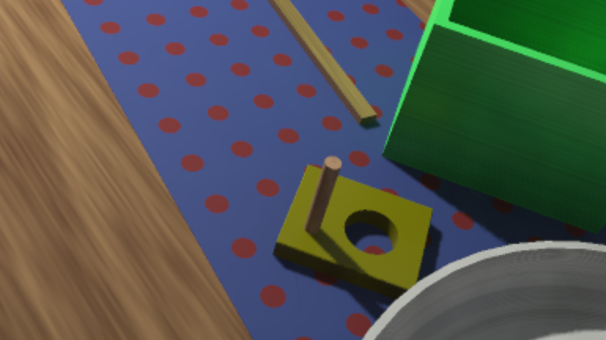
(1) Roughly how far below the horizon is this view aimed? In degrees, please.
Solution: 46 deg
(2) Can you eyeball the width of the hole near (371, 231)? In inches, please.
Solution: 1.1in
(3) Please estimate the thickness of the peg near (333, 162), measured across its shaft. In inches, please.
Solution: 0.3in
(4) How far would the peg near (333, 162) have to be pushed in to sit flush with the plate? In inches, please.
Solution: 1.9in
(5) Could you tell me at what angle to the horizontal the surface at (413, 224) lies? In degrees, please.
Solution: 0 deg
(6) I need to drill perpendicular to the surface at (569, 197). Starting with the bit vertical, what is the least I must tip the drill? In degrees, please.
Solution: 90 deg
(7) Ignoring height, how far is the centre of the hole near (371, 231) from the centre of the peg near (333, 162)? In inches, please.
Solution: 1.2in
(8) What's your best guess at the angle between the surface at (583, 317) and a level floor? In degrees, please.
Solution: 28 deg
